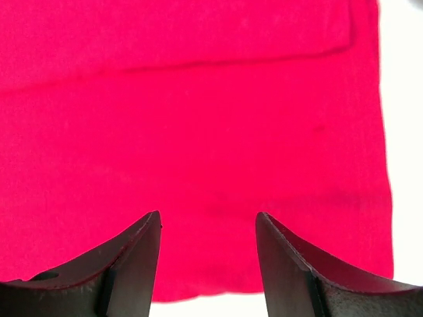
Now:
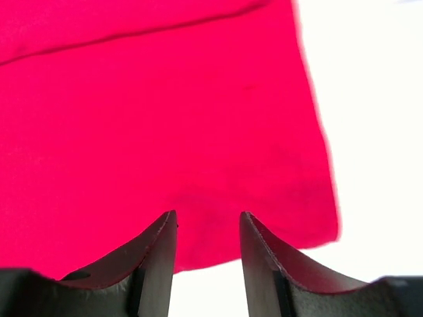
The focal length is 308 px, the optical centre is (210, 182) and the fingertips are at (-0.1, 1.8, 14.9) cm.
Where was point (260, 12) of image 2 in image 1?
[342, 56]
